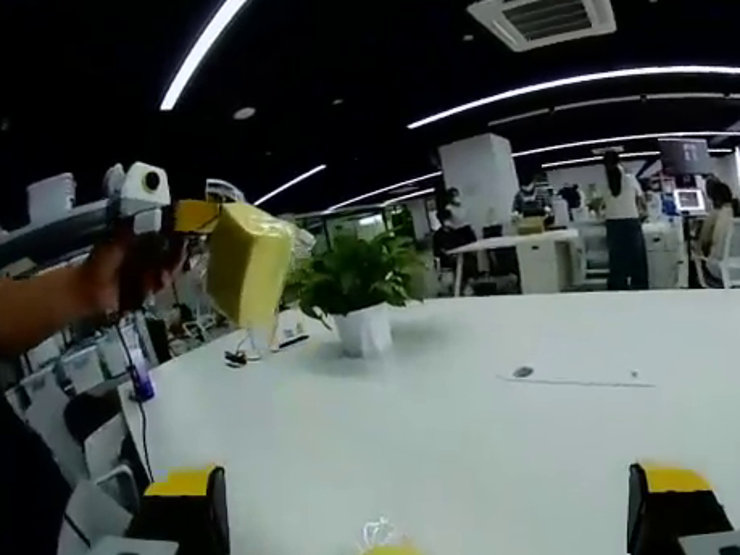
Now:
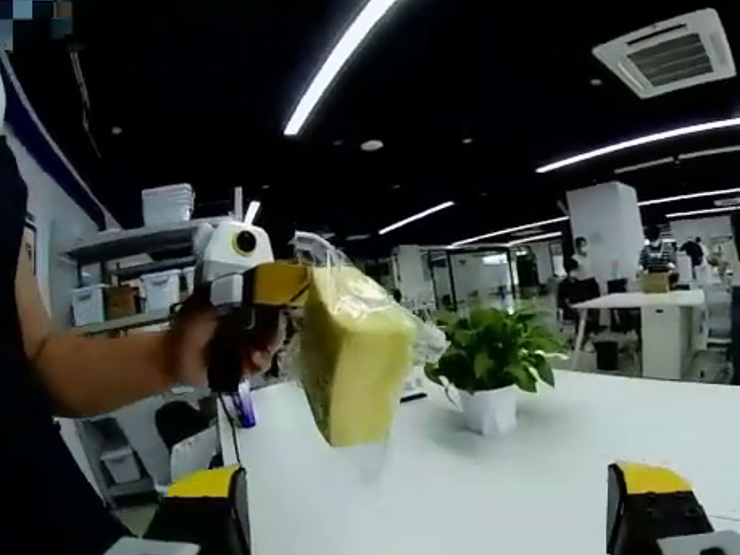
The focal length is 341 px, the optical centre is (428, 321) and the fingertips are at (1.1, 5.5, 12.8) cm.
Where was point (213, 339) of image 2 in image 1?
[121, 267]
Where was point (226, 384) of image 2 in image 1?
[133, 304]
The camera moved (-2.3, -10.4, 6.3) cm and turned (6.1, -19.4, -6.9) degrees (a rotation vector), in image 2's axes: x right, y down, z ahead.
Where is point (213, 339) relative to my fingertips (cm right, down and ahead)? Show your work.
Match in image 1: (121, 267)
Lens distortion: too large to triangulate
Depth by eye ≈ 27.6 cm
Right of the camera ≈ -20.3 cm
Down from the camera ≈ 1.7 cm
From the fingertips = (right, down, depth) − fingertips = (-20.3, 1.7, 27.6) − (1.1, 5.5, 12.8) = (-21.4, -3.8, 14.8) cm
If I closed now, would that point be between the fingertips? no
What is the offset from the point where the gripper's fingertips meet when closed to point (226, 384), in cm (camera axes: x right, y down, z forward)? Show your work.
Match in image 1: (133, 304)
Lens distortion: too large to triangulate
Depth by eye ≈ 27.8 cm
Right of the camera ≈ -19.1 cm
Down from the camera ≈ 6.0 cm
From the fingertips = (right, down, depth) − fingertips = (-19.1, 6.0, 27.8) − (1.1, 5.5, 12.8) = (-20.2, 0.5, 15.0) cm
If I closed now, would that point be between the fingertips? no
